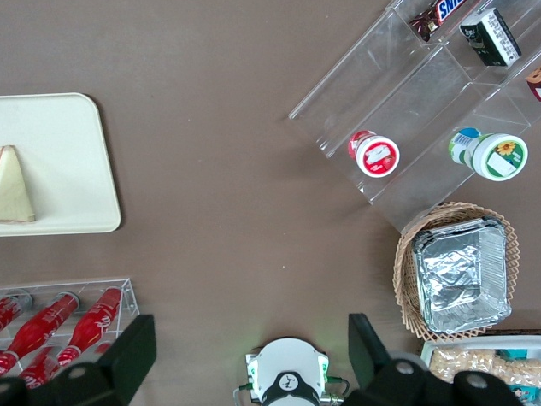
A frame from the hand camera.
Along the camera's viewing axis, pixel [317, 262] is 0.685 metres out.
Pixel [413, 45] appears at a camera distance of 0.545 metres.
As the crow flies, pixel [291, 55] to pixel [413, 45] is 0.196 metres.
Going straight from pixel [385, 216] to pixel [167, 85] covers 0.459 metres.
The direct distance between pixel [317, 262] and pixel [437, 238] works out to 0.227 metres.
